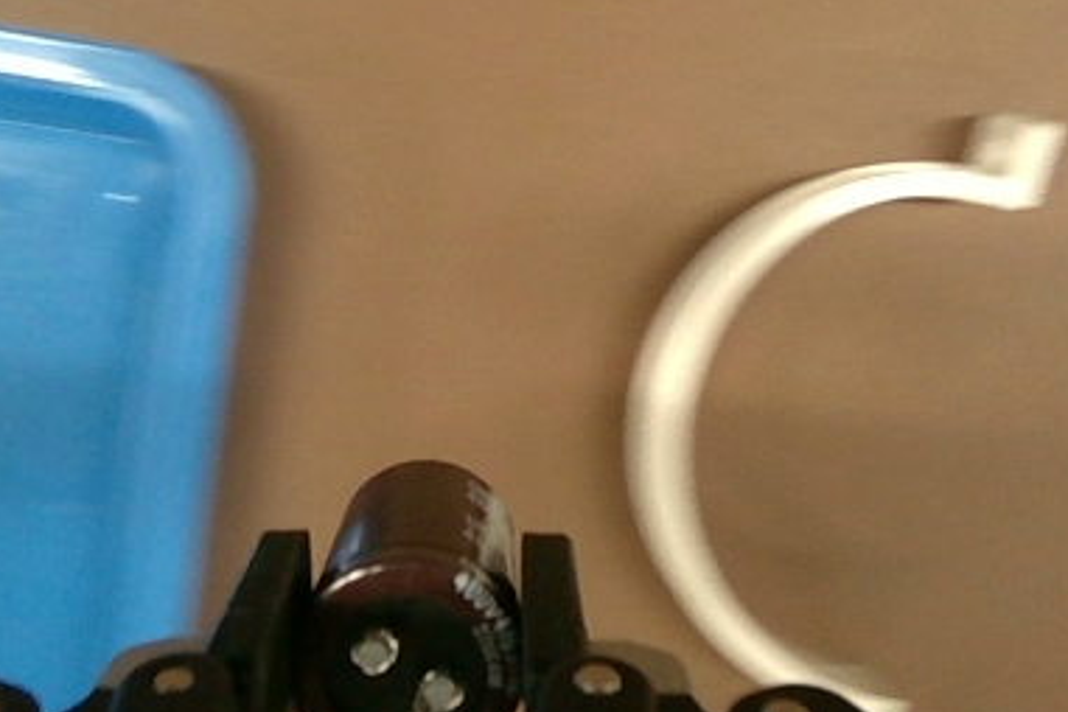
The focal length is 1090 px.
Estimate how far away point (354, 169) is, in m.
0.314
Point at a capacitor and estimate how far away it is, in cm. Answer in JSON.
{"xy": [410, 646], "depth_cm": 13.6}
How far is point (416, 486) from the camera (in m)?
0.164
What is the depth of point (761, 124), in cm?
32.1
